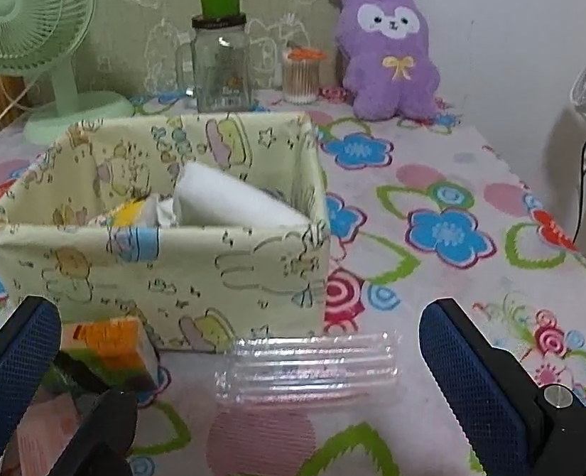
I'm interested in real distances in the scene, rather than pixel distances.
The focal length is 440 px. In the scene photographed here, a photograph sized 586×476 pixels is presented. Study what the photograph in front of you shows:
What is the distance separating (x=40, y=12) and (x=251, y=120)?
29.9 cm

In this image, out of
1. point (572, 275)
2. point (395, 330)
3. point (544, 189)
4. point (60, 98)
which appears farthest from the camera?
point (544, 189)

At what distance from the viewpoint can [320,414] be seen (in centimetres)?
23.0

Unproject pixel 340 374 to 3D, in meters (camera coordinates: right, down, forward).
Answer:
(0.029, 0.080, 0.250)

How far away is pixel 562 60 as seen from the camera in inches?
25.97

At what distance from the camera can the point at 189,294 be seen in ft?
0.743

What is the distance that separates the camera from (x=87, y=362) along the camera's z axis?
0.656 feet

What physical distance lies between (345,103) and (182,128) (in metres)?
0.348

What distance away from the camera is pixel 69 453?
0.080 m

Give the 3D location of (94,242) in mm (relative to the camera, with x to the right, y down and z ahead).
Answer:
(-97, 4, 200)

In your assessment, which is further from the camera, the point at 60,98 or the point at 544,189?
the point at 544,189

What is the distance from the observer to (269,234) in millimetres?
204

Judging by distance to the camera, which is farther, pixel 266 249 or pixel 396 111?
pixel 396 111

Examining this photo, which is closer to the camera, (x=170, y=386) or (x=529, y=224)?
(x=170, y=386)

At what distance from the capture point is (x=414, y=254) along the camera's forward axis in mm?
338

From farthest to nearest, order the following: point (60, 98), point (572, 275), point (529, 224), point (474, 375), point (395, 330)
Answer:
point (60, 98) → point (529, 224) → point (572, 275) → point (395, 330) → point (474, 375)

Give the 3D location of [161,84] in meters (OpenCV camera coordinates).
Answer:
(-0.212, -0.247, 0.657)

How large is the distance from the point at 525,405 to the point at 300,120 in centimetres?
27.5

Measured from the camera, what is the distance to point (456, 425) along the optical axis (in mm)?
218

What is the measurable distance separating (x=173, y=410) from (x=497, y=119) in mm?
734

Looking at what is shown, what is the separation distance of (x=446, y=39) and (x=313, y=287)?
1.933ft

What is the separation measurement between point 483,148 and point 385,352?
1.121 ft

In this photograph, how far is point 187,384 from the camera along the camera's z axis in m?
0.243
